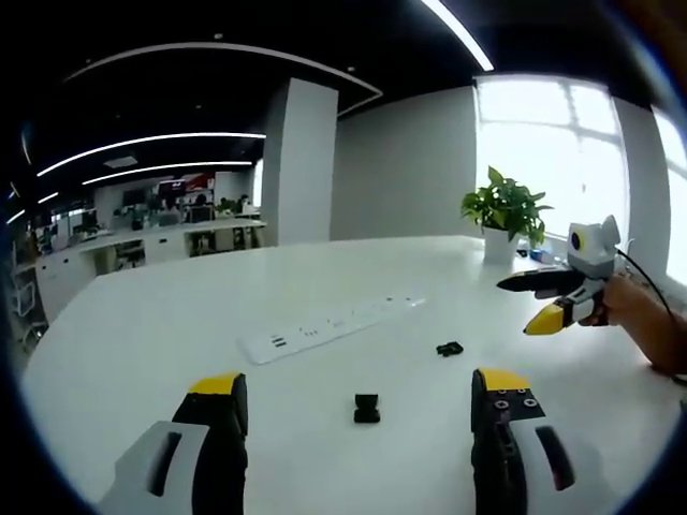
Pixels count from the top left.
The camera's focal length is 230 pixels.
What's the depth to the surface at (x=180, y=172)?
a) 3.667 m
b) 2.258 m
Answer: a) 3.667 m
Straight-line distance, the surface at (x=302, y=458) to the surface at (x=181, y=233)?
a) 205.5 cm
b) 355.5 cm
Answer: a) 205.5 cm
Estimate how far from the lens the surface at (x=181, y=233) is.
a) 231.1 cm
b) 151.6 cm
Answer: b) 151.6 cm
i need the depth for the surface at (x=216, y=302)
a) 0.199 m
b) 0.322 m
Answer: b) 0.322 m
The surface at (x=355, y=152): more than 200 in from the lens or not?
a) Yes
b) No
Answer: b) No
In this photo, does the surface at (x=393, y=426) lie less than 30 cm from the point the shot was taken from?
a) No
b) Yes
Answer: b) Yes
